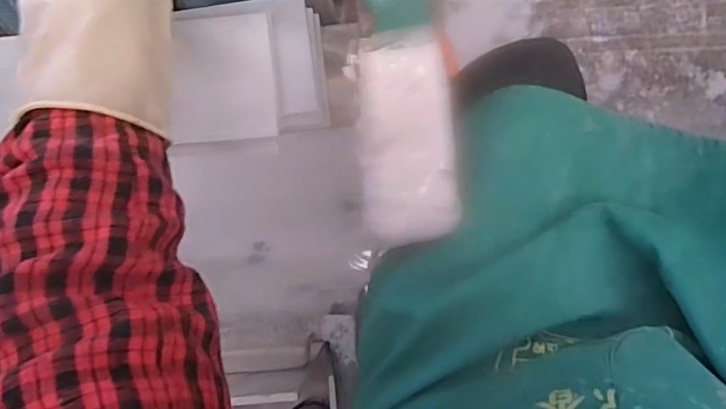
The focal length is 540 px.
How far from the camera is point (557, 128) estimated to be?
50.4cm

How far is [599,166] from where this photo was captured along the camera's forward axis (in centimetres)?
50.3

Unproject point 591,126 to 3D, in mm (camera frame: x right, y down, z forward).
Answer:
(214, -73, 507)

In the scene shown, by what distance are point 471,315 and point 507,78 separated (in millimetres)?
290

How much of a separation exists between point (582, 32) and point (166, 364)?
3.598ft

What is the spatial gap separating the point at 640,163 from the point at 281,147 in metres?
0.818

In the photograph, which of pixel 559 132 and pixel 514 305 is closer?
pixel 514 305

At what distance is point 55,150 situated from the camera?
0.260 metres

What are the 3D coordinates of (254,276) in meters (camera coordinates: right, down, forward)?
(-0.232, 0.155, 1.164)

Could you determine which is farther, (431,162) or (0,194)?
(431,162)

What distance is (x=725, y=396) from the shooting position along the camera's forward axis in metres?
0.371

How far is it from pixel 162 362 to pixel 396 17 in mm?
313

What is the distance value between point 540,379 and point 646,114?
908 mm

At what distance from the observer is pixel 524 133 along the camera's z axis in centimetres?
49.9

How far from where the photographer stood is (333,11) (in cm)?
50.8

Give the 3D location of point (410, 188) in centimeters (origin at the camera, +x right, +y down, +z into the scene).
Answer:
(3.7, -1.2, 42.4)

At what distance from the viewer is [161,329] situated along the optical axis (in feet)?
0.780

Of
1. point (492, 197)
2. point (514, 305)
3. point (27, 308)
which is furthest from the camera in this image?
point (492, 197)

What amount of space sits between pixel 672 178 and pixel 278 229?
2.772 ft

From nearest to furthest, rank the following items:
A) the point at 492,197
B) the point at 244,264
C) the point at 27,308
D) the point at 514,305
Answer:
the point at 27,308, the point at 514,305, the point at 492,197, the point at 244,264

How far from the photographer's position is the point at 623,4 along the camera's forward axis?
3.573 ft

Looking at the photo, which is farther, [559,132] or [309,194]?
[309,194]

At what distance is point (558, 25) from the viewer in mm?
1100
